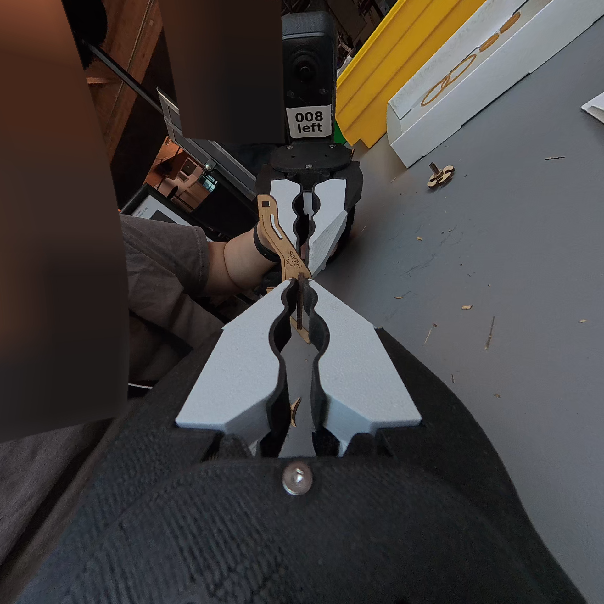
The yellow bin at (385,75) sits 14.4 in from the camera.
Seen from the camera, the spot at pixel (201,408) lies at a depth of 2.7 in.
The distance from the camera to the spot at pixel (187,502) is 1.9 in.
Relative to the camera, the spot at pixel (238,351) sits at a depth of 3.4 in.
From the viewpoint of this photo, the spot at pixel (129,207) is 29.3 in away.
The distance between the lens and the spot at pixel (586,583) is 2.6 in.
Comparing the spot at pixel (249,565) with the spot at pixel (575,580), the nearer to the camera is the spot at pixel (249,565).
